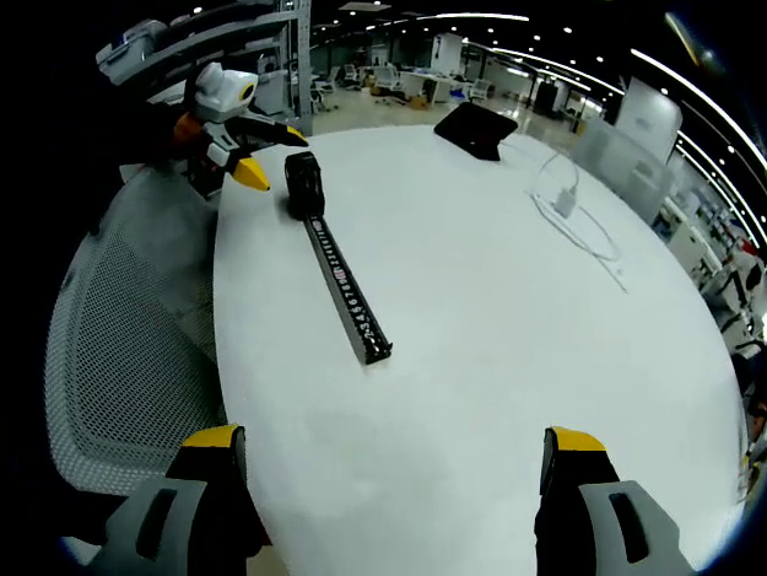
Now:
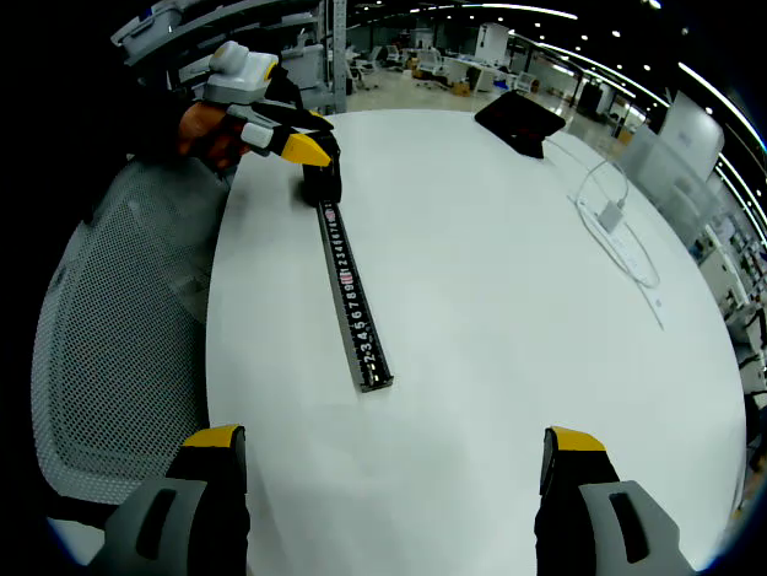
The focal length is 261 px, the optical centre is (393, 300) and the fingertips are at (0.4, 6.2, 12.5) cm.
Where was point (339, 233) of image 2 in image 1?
[327, 240]
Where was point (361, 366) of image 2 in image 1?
[363, 341]
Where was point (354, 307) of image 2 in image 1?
[349, 296]
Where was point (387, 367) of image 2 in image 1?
[385, 339]
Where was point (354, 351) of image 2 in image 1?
[355, 330]
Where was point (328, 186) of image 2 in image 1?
[312, 201]
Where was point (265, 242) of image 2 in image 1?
[261, 252]
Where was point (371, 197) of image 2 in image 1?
[350, 210]
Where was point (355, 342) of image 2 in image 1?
[354, 322]
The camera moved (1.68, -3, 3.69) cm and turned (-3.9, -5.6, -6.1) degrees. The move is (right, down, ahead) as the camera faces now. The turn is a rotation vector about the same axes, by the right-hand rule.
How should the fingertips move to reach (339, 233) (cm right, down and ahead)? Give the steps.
Match in image 1: (327, 240)
Lens distortion: small
Corrected for the turn = (327, 240) rotated by (3.9, 5.6, 6.1) degrees = (360, 217)
Shift in x = 360 − 339 = 21 px
Pixels from centre = 360 − 393 = -33 px
Depth = (focal length × move right − pixels from centre × move ahead) ÷ shift = (261 × 1.68 − (-33) × 3.69) ÷ 21 = (438.48 − (-121.77)) ÷ 21 = 560.25 ÷ 21 = 26.7 cm
Right of the camera ≈ -5.7 cm
Down from the camera ≈ -7.1 cm
Offset = (right, down, depth) − fingertips = (-5.7, -7.1, 26.7) − (0.4, 6.2, 12.5) = (-6.1, -13.3, 14.2) cm
Would the fingertips close on that exact spot? no
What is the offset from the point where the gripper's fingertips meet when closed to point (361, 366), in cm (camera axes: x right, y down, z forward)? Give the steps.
Match in image 1: (363, 341)
Lens distortion: small
Corrected for the turn = (363, 341) rotated by (3.9, 5.6, 6.1) degrees = (386, 321)
Shift in y = 321 − 366 = -45 px
Pixels from centre = 321 − 300 = 21 px
Depth = (focal length × move down − pixels from centre × move ahead) ÷ shift = (261 × (-3) − 21 × 3.69) ÷ (-45) = (-783 − 77.49) ÷ (-45) = -860.49 ÷ (-45) = 19.1 cm
Right of the camera = (x − centre x) × depth ÷ focal length = (361 − 393) × 19.1 ÷ 261 = -2.3 cm
Down from the camera = (y − centre y) × depth ÷ focal length = (366 − 300) × 19.1 ÷ 261 = 4.8 cm
Offset = (right, down, depth) − fingertips = (-2.3, 4.8, 19.1) − (0.4, 6.2, 12.5) = (-2.7, -1.4, 6.6) cm
Would the fingertips close on that exact spot? no
